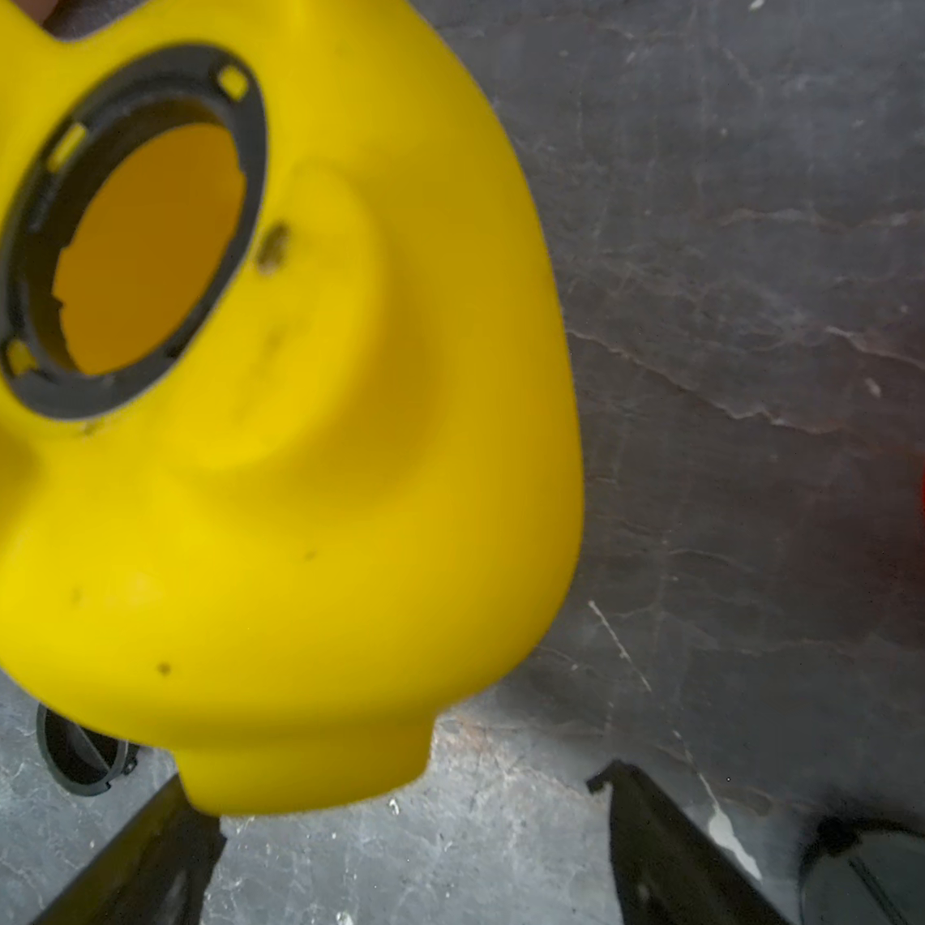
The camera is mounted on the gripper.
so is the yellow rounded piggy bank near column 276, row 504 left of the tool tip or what yes
